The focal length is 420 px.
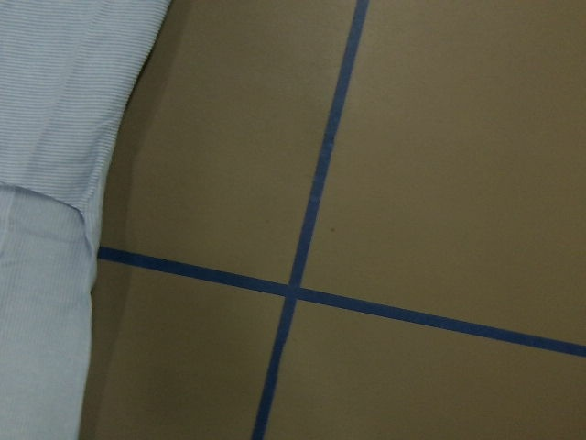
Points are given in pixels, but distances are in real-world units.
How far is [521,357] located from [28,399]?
0.403 meters

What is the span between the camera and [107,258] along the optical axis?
33.0 centimetres

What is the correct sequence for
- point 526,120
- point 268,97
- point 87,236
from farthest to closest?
point 526,120 → point 268,97 → point 87,236

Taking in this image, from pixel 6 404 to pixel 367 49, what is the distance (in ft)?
1.303

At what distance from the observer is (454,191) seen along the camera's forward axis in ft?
1.184

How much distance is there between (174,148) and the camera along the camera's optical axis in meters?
0.335

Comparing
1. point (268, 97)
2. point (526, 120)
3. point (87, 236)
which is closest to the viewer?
point (87, 236)

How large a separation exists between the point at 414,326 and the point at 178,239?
208 millimetres

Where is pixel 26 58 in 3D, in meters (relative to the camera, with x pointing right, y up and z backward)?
(-0.204, 0.122, -0.320)

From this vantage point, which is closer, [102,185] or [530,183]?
[102,185]

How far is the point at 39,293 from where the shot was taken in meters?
0.323

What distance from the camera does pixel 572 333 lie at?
1.225 feet

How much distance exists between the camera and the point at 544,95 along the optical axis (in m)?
0.370

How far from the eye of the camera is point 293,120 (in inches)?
13.61

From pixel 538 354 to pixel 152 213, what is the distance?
13.80 inches

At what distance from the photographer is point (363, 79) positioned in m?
0.352

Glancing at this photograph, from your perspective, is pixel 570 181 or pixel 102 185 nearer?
pixel 102 185

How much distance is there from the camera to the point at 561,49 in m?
0.371

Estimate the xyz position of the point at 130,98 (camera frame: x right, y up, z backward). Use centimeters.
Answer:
(-12.8, 9.4, -33.2)

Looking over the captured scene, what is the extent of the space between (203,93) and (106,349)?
0.216m

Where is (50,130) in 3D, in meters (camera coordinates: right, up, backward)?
(-0.182, 0.066, -0.316)

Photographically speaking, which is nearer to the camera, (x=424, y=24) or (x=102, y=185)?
(x=102, y=185)

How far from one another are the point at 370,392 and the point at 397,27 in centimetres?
30.6
